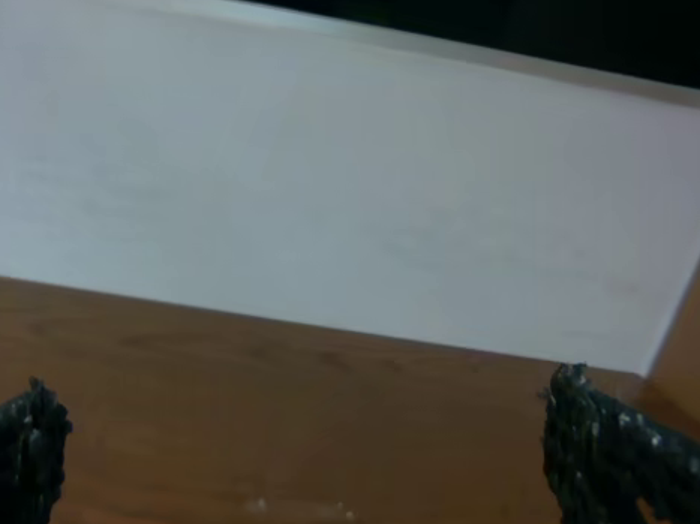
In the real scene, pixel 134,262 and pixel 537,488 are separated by 502 millimetres, point to point.
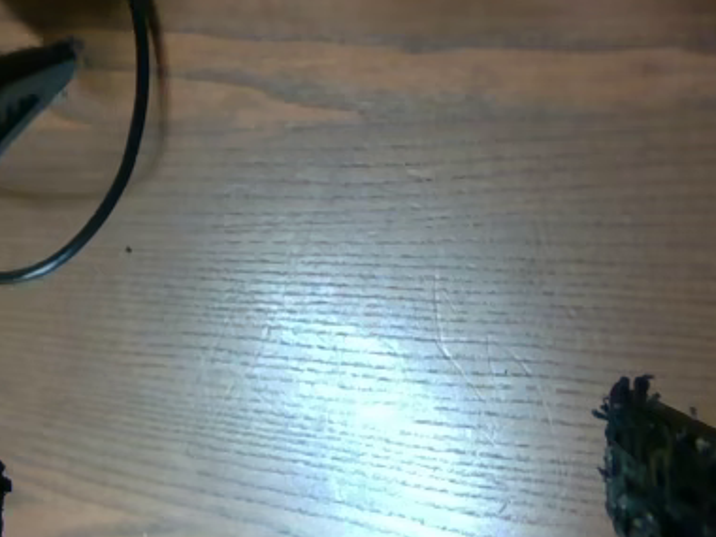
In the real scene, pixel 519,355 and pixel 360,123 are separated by 94 millimetres, point to point.
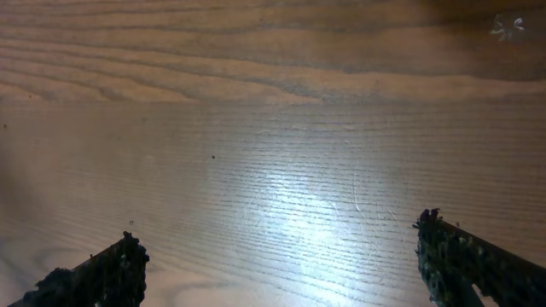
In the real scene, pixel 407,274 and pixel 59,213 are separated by 380 millimetres, point to point.
